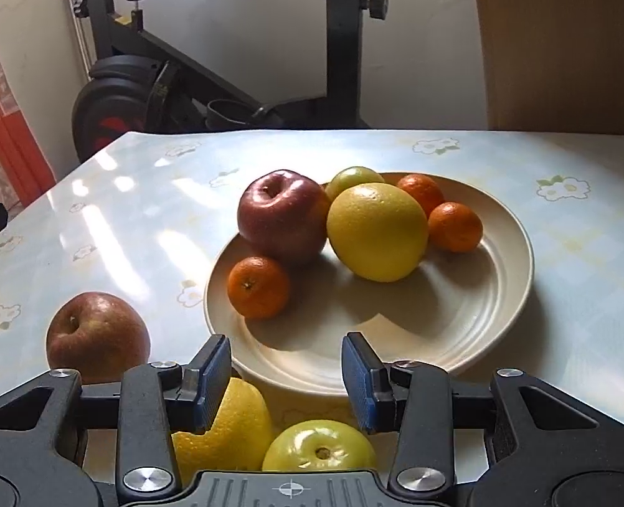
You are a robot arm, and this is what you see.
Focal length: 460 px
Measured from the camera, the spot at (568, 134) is 40.2 centimeters away.
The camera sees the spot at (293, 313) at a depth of 28.6 centimeters.
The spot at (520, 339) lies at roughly 23.5 centimeters from the camera.
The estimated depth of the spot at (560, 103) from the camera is 41.9 centimeters.
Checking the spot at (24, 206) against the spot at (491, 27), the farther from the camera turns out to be the spot at (24, 206).
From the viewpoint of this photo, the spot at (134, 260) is 38.2 centimeters away.
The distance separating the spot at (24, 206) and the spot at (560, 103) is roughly 96.2 centimeters.
